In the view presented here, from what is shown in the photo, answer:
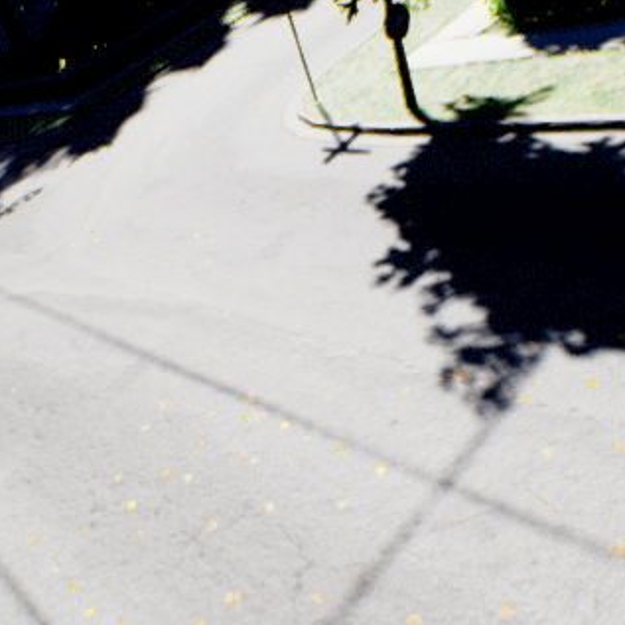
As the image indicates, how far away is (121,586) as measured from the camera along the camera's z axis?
15.9 ft

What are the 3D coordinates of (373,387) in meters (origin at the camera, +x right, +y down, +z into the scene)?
(0.53, 0.70, 5.83)

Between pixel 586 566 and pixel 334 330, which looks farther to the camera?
pixel 334 330

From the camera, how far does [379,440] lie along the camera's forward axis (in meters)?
5.29

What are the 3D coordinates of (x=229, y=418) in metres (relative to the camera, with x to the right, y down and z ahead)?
(-0.83, 1.06, 6.09)

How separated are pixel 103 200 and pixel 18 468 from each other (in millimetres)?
7336

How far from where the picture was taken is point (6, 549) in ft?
18.4

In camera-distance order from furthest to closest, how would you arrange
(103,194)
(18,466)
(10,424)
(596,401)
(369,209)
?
1. (103,194)
2. (369,209)
3. (10,424)
4. (18,466)
5. (596,401)

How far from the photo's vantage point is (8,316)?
9.76 meters

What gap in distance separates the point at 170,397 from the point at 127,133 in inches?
449

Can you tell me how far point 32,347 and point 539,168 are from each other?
7.05 m

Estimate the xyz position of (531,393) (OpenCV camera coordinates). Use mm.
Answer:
(1719, 667, 5214)

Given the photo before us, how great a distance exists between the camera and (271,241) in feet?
28.9

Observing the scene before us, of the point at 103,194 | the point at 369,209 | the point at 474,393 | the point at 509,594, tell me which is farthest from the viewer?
the point at 103,194

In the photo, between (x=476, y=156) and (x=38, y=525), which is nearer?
(x=38, y=525)

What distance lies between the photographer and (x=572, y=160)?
7.89m

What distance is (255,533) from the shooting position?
16.1 ft

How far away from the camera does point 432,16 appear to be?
558 inches

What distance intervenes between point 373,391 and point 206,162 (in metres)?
7.83

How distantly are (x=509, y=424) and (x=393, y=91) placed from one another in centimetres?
794

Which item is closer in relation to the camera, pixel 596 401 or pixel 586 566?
pixel 586 566

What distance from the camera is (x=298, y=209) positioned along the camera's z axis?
366 inches

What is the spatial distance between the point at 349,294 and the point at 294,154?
461 centimetres
